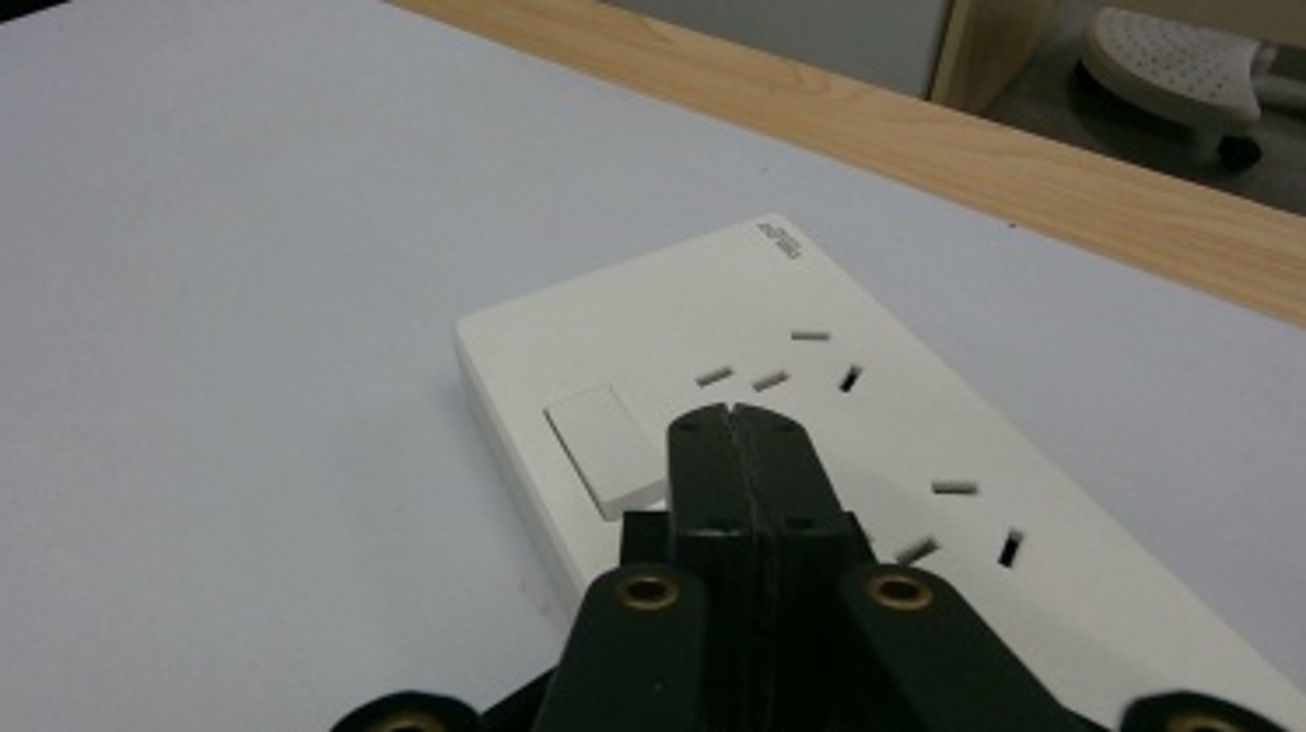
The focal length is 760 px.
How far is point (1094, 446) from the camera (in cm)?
16.9
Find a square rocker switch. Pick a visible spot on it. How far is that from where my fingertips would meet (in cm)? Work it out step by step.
Where the fingertips would meet: pixel (724, 464), depth ≈ 11.2 cm
Square rocker switch: pixel (596, 443), depth ≈ 13.9 cm
Forward = object depth - fingertip depth = 13.9 - 11.2 = 2.7 cm
Right of the fingertips ≈ -2.1 cm
Down from the fingertips ≈ -0.2 cm
Total distance = √(forward² + right² + down²) = √(2.7² + (-2.1)² + (-0.2)²) = 3.4 cm
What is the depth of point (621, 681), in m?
0.06
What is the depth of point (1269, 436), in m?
0.17
